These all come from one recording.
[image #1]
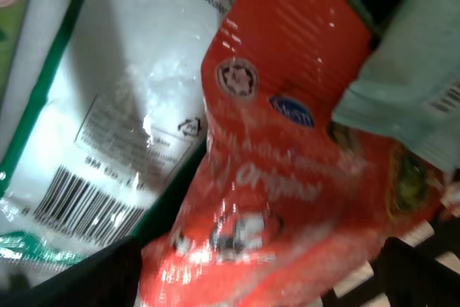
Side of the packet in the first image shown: right.
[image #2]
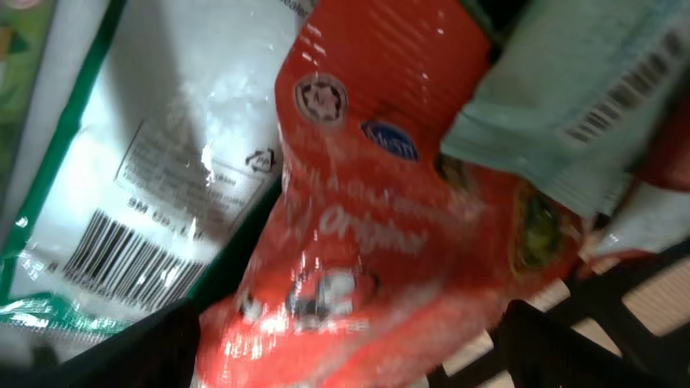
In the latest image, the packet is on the right.
